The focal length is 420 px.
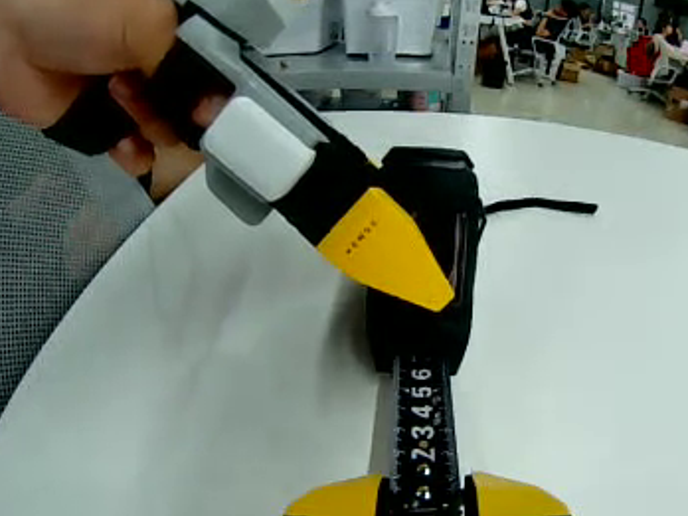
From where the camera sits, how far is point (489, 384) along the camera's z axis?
17.6cm

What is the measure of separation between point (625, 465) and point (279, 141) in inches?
7.21

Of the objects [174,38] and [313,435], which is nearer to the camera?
[174,38]

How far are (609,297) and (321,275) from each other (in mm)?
176

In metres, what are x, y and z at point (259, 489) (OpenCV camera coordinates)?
(-0.037, 0.089, 0.144)

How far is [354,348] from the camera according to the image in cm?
20.1

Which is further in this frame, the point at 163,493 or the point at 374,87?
the point at 374,87

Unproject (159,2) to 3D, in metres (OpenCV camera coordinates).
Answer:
(-0.070, -0.088, 0.117)

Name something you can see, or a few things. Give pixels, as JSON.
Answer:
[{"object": "case", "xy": [430, 236]}]

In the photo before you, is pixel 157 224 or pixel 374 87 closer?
pixel 157 224

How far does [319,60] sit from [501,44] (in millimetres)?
3118

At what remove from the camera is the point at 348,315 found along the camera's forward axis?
22.1 centimetres

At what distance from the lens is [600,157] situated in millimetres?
395

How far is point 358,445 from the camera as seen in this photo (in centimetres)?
15.8

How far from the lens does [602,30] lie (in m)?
4.19

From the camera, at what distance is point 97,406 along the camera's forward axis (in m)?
0.18

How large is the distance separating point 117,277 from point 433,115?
406mm

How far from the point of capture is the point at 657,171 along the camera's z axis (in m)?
0.37
